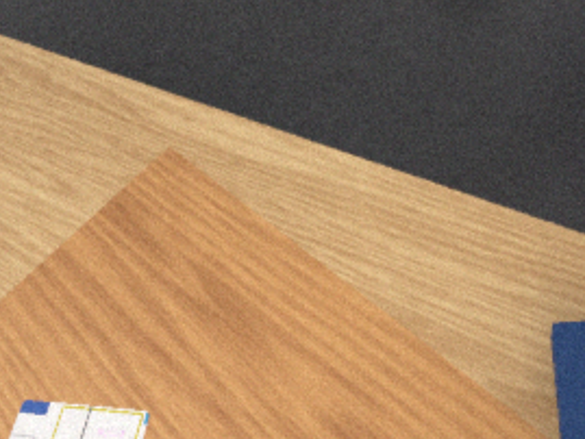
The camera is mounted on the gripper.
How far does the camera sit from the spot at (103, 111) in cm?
49.9
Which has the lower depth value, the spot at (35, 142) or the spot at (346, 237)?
spot at (346, 237)
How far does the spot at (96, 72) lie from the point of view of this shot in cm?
52.9
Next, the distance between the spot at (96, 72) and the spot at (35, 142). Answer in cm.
7.4
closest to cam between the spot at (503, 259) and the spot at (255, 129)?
spot at (503, 259)
